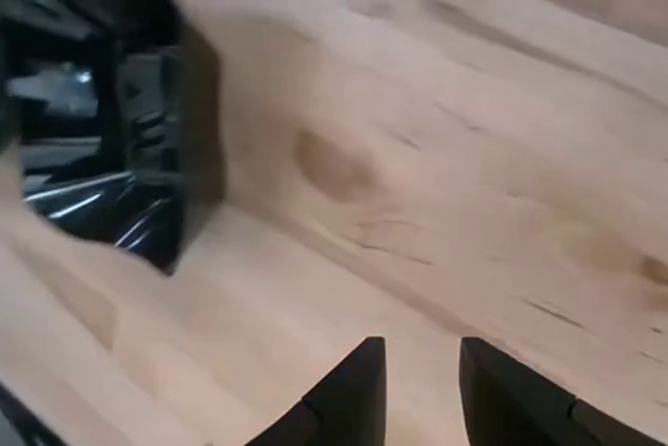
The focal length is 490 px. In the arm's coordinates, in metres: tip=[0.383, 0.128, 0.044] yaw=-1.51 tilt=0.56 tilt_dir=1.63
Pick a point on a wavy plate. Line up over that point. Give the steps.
Wavy plate: at (118, 136)
Going straight down, the gripper lands at: (501, 290)
Error right in the image ~ -0.153 m
Error up in the image ~ 0.038 m
Image right, in the arm's axes = (cos(yaw), sin(yaw)) = (cos(-1.51), sin(-1.51)) = (0.061, -0.998)
Image up, in the arm's axes = (-sin(yaw), cos(yaw)) = (0.998, 0.061)
Move = error right * image right + error up * image up = -0.153 * (0.061, -0.998) + 0.038 * (0.998, 0.061) = (0.029, 0.155) m
Target = tip + move = (0.383, 0.128) + (0.029, 0.155) = (0.412, 0.283) m
Length of the move = sqrt(0.029**2 + 0.155**2) = 0.158 m
Already lined up (within 0.02 m)? 0.158 >= 0.02, so no
